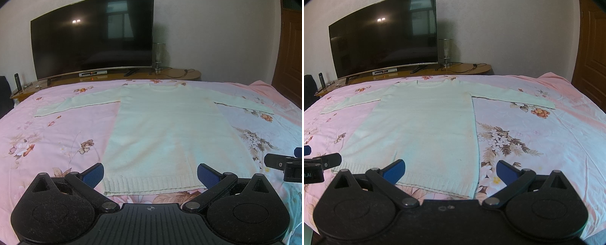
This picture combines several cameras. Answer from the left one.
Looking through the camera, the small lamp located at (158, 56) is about 122.2 cm away.
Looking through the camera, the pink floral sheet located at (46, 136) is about 34.7 cm away.
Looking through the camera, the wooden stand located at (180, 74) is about 120.1 cm away.
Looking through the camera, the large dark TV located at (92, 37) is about 96.1 cm away.
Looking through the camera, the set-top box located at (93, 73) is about 114.5 cm away.
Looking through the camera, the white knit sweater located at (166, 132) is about 37.1 cm away.
